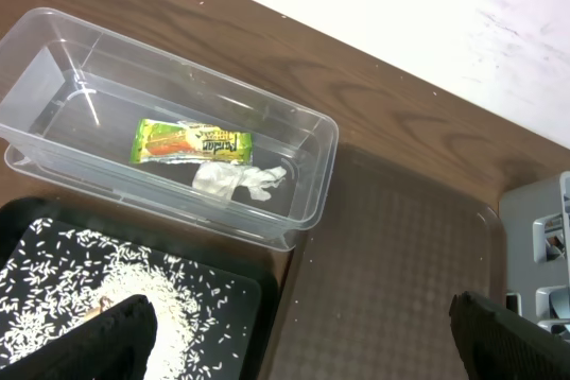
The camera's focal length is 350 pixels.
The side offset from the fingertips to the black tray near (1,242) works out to 28.9 cm left.
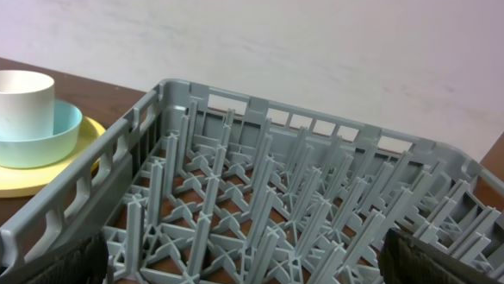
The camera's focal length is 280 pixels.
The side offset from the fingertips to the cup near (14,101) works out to 24.4 cm left.
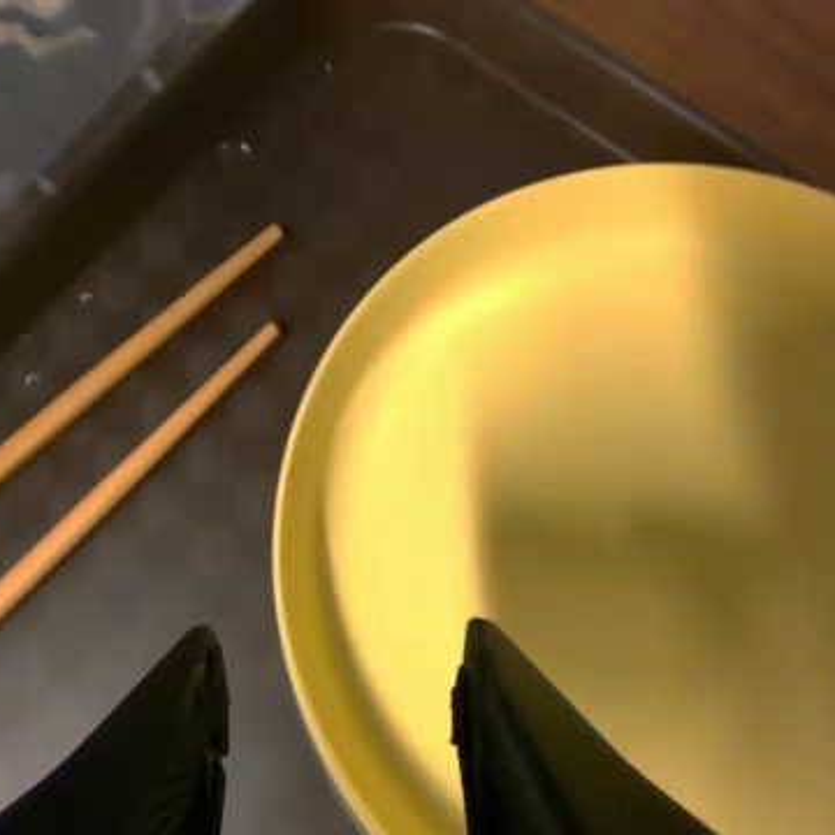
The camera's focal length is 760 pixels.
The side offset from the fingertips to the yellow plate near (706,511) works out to 9.3 cm right.
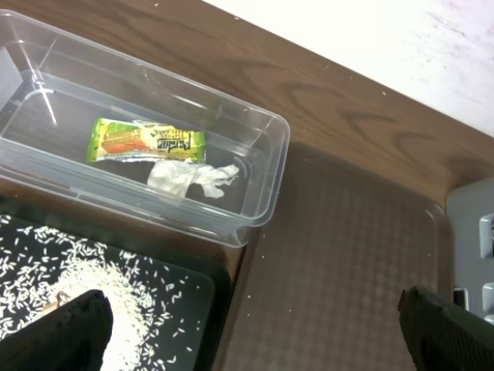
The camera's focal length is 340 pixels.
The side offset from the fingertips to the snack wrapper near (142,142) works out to 13.5 cm left.
